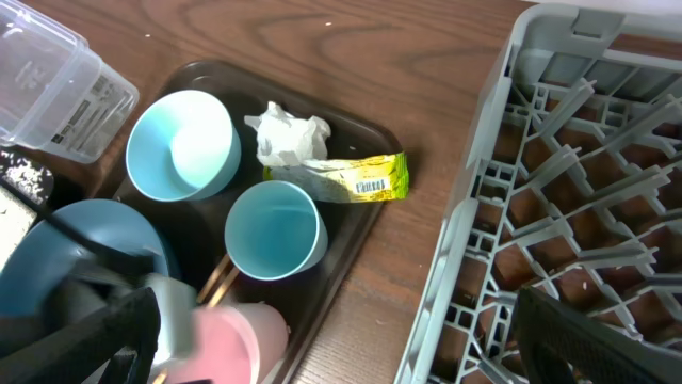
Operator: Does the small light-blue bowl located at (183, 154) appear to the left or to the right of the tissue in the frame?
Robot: left
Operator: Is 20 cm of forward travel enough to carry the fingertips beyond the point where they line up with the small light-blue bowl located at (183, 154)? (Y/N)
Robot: N
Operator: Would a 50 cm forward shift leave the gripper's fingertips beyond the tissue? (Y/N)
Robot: Y
